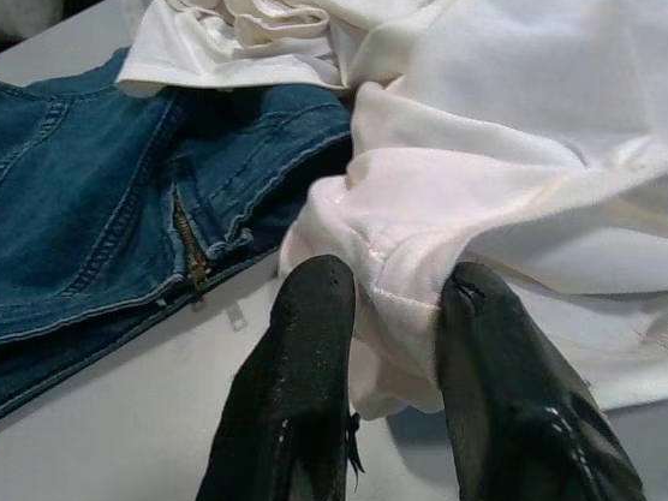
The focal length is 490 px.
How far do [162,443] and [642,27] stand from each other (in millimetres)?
209

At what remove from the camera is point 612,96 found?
0.140 m

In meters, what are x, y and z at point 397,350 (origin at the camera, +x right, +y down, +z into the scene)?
(0.012, 0.020, 0.097)

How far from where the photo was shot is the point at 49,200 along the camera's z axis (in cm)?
24.3

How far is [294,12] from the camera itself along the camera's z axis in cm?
24.7

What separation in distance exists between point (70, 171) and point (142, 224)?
49 millimetres

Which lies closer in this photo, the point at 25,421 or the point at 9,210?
the point at 25,421

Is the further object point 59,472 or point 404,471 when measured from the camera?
point 59,472

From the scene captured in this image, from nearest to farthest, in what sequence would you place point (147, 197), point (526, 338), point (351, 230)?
point (526, 338), point (351, 230), point (147, 197)

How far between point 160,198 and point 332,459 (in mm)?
211

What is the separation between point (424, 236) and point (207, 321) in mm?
127

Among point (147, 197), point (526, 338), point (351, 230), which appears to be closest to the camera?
point (526, 338)

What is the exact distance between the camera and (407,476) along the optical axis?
133 millimetres

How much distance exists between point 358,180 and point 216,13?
18.7 centimetres

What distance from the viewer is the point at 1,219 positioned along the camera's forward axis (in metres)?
0.248

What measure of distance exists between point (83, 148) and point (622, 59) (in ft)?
0.820

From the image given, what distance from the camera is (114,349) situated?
8.19 inches

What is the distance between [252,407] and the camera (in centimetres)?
6.2

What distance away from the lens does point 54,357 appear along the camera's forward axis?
205mm

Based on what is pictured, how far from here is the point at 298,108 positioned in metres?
0.224

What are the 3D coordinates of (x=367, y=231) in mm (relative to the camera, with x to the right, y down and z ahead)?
(7, -4, 111)

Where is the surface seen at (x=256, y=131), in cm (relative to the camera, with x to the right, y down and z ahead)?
(-3.7, -5.7, 23.5)
